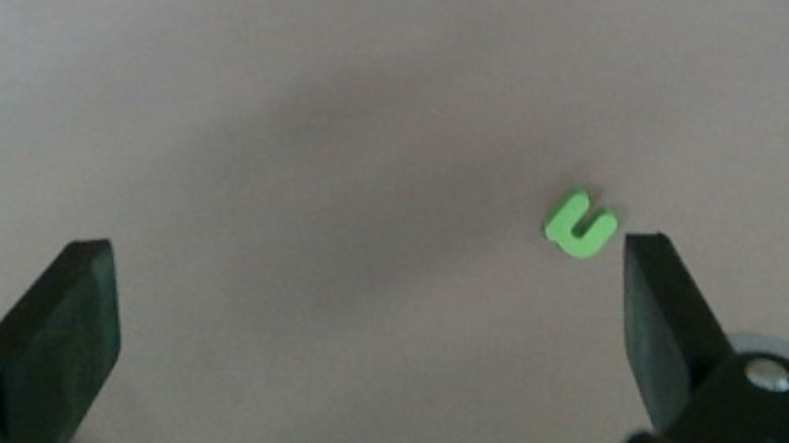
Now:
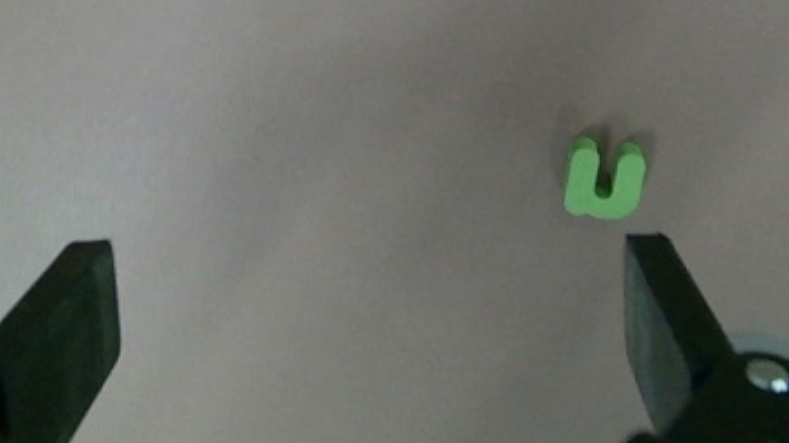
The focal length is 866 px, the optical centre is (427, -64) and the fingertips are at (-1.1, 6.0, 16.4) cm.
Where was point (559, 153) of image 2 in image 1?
[560, 192]
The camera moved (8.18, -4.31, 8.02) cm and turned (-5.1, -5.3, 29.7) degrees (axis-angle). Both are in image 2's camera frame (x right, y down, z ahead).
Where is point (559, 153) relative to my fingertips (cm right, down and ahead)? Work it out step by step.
Match in image 1: (560, 192)
Lens distortion: small
With the camera's turn undone = (560, 192) rotated by (5.1, 5.3, -29.7) degrees = (728, -1)
Shift in x = 728 - 559 = 169 px
Pixels from centre = 728 - 427 = 301 px
Depth = (focal length · move right - pixels from centre · move ahead) / shift = (866 · 8.18 - 301 · 8.02) / 169 = (7083.88 - 2414.02) / 169 = 4669.86 / 169 = 27.6 cm
Right of the camera = (x - centre x) · depth / focal length = (559 - 427) · 27.6 / 866 = 4.2 cm
Down from the camera = (y - centre y) · depth / focal length = (153 - (-64)) · 27.6 / 866 = 6.9 cm
Offset = (right, down, depth) - fingertips = (4.2, 6.9, 27.6) - (-1.1, 6.0, 16.4) = (5.3, 0.9, 11.2) cm
Is that point where the fingertips would close? no
